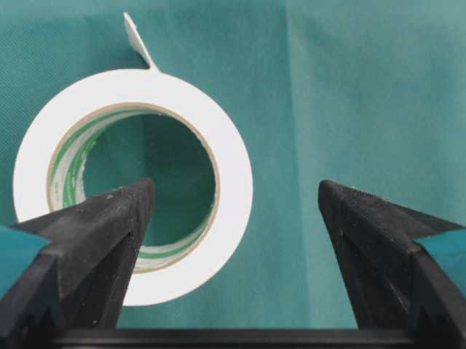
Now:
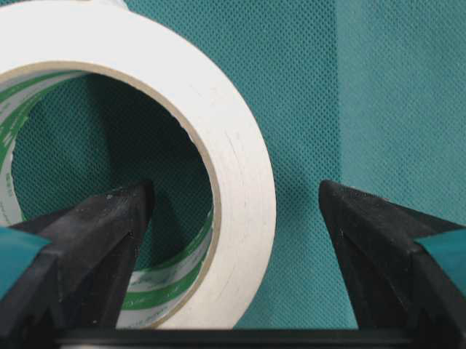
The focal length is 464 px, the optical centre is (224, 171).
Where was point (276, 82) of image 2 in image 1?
[254, 119]
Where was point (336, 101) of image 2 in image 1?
[293, 132]
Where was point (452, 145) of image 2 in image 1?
[371, 159]
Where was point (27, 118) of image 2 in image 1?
[94, 143]
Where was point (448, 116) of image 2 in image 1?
[367, 140]
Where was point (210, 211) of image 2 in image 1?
[212, 203]
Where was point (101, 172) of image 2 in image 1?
[141, 178]
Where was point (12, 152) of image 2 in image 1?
[84, 165]
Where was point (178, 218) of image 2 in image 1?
[191, 208]
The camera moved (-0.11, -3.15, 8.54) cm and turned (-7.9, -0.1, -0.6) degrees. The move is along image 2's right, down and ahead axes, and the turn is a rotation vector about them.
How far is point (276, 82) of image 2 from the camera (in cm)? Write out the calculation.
In image 1: (254, 119)
Lens distortion: small
With the camera's turn undone = (254, 119) rotated by (7.9, 0.1, 0.6) degrees = (256, 53)
Parallax in y = 53 - 82 = -29 px
Pixels from centre = 53 - 171 = -118 px
Depth = (focal length * move down - pixels from centre * move ahead) / parallax = (464 * (-3.15) - (-118) * 8.54) / (-29) = (-1461.6 - (-1007.72)) / (-29) = -453.88 / (-29) = 15.7 cm
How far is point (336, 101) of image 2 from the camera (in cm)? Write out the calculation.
In image 1: (293, 132)
Lens distortion: small
With the camera's turn undone = (293, 132) rotated by (7.9, 0.1, 0.6) degrees = (296, 67)
Parallax in x = 296 - 336 = -40 px
Pixels from centre = 296 - 224 = 72 px
Depth = (focal length * move right - pixels from centre * move ahead) / parallax = (464 * (-0.11) - 72 * 8.54) / (-40) = (-51.04 - 614.88) / (-40) = -665.92 / (-40) = 16.6 cm
